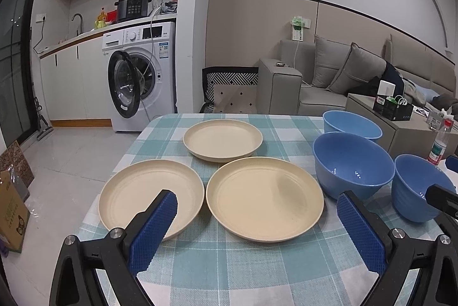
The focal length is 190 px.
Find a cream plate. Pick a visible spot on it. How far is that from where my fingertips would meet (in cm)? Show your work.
Where the fingertips would meet: at (256, 188), depth ≈ 13.1 cm
Cream plate: at (222, 141), depth ≈ 49.7 cm
Forward = object depth - fingertip depth = 49.7 - 13.1 = 36.6 cm
Right of the fingertips ≈ -8.8 cm
Down from the fingertips ≈ -2.7 cm
Total distance = √(forward² + right² + down²) = √(36.6² + (-8.8)² + (-2.7)²) = 37.7 cm
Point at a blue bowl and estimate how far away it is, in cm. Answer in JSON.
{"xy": [349, 162], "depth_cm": 38.2}
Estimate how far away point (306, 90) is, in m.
1.43
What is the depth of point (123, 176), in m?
0.31
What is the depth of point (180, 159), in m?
0.42
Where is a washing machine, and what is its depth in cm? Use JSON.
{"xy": [140, 54], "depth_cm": 107.7}
